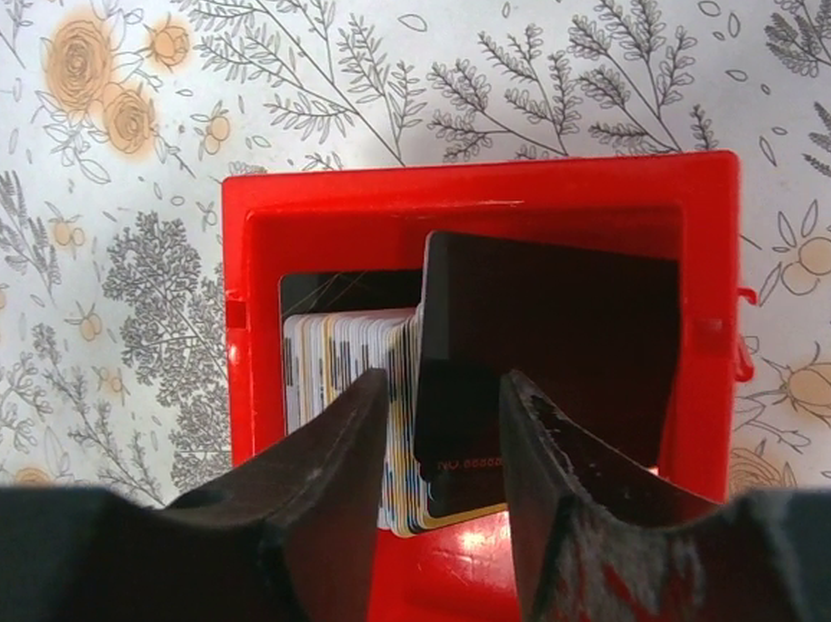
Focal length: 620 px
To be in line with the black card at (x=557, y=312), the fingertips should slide 0.025 m to the right.
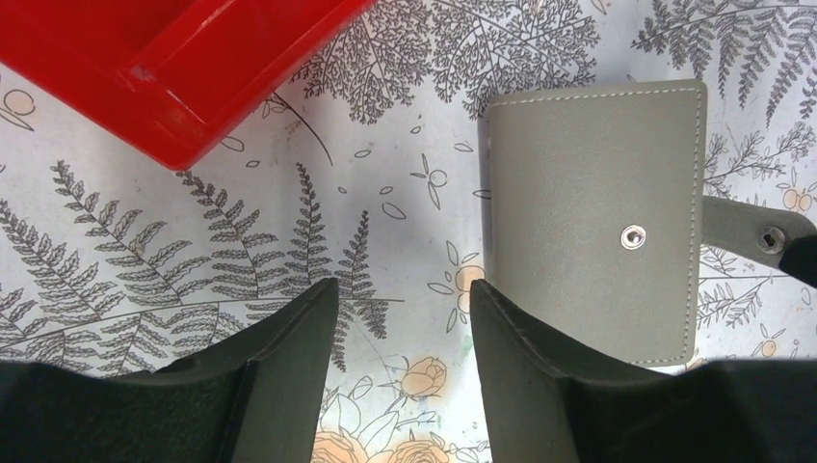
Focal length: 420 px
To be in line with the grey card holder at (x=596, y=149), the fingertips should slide 0.067 m to the right.
